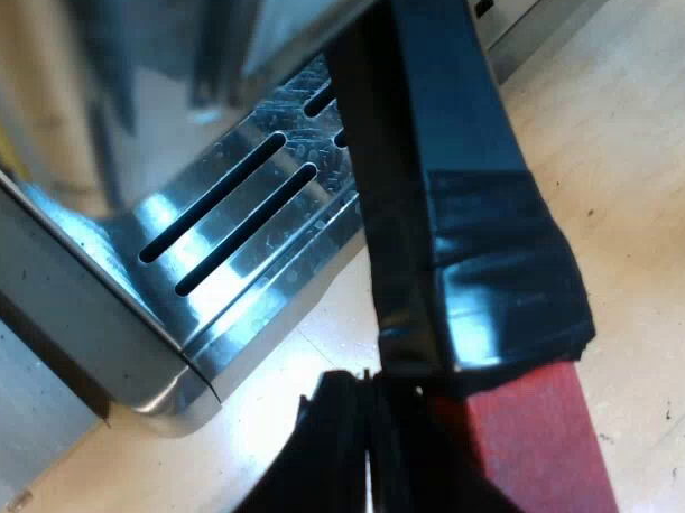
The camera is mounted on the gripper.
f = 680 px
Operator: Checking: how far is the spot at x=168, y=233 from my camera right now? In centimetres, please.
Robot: Approx. 22.4 centimetres.
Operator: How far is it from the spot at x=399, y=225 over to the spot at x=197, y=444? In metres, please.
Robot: Approx. 0.199 metres.
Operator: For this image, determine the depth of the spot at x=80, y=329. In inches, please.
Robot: Approx. 8.4 inches.
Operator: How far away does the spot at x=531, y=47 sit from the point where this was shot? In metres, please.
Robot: Approx. 0.292 metres.
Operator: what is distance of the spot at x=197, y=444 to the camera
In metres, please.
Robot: Approx. 0.264 metres.
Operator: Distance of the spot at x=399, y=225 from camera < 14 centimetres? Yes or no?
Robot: Yes.
